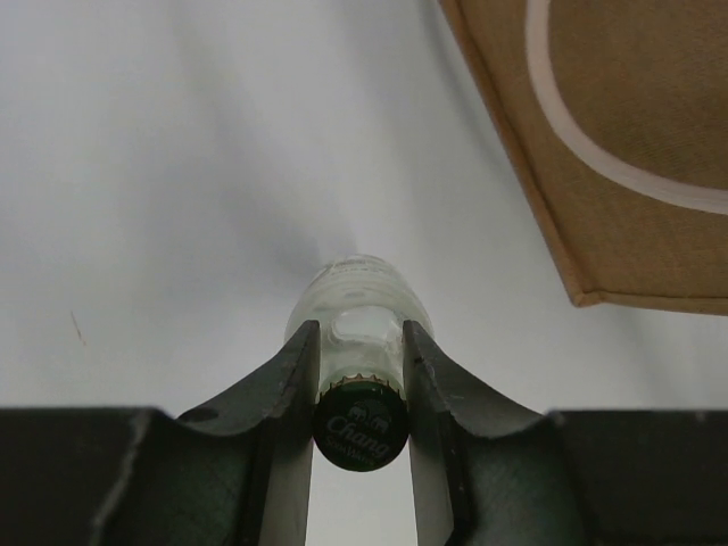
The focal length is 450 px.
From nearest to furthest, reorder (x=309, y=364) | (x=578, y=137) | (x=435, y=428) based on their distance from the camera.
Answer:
(x=435, y=428) < (x=309, y=364) < (x=578, y=137)

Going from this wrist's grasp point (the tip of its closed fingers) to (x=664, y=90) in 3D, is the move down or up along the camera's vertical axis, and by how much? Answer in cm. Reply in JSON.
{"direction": "up", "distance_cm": 11.3}

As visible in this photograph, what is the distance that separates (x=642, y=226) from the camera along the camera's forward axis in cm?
30.6

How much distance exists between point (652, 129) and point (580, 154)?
40 mm

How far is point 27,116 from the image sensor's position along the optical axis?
293mm

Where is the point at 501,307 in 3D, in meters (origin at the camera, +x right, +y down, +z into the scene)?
(0.117, 0.027, 0.389)

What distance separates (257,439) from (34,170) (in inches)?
12.80

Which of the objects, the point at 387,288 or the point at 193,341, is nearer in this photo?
the point at 387,288

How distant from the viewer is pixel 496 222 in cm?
38.6

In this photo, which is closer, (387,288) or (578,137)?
(387,288)

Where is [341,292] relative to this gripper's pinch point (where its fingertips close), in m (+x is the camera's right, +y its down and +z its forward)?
(-0.008, -0.011, 0.021)

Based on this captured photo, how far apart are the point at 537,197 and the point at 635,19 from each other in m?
0.178

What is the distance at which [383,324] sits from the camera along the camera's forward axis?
0.157m

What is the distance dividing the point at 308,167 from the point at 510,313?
8.37 inches

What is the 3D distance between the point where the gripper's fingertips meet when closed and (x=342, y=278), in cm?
3.6

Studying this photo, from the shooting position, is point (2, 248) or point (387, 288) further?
point (2, 248)

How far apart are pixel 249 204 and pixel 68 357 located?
163 mm

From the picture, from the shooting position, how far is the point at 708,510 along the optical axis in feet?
0.097

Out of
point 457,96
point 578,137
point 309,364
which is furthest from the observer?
point 457,96

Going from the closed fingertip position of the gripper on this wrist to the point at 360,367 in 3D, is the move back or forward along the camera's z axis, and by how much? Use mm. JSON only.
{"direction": "back", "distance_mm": 23}

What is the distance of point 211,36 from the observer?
0.321m

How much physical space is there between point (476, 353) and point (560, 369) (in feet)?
0.291

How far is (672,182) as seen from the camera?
9.47 inches

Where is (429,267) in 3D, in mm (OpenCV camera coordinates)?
(51, -7, 370)

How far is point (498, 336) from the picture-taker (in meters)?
0.389

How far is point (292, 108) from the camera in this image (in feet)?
1.109

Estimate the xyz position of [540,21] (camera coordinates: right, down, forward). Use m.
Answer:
(0.099, -0.146, 0.251)
